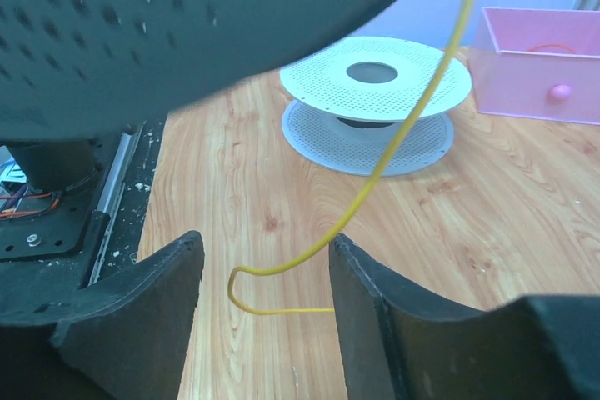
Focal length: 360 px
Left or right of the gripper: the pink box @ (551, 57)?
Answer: right
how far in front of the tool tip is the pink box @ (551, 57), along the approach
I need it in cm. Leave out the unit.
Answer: 27.3
